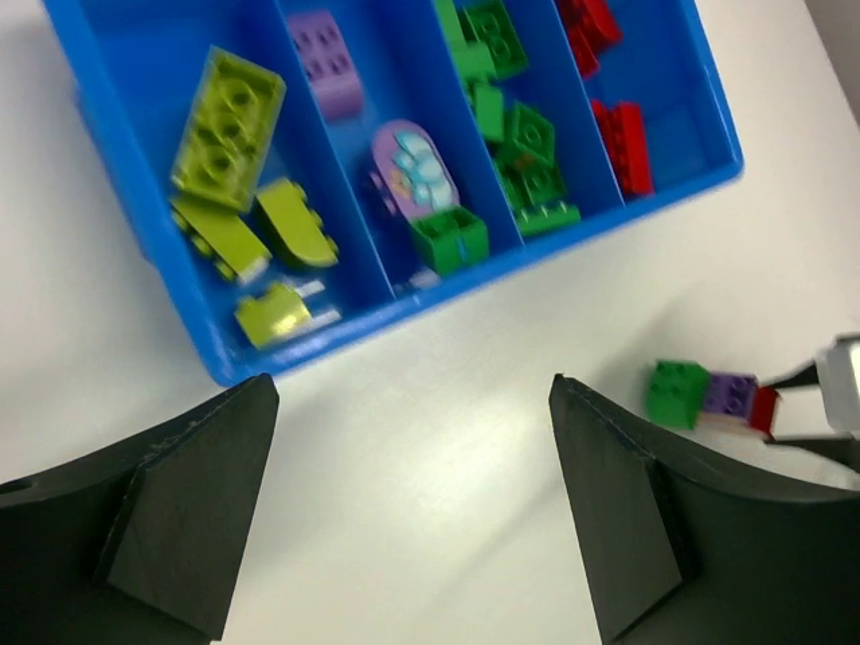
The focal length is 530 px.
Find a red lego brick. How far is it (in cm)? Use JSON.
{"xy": [766, 399], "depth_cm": 36.5}
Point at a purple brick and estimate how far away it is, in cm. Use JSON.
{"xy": [730, 397], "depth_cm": 36.6}
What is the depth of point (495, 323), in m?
0.351
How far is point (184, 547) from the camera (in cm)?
9.6
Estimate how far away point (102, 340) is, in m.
0.258
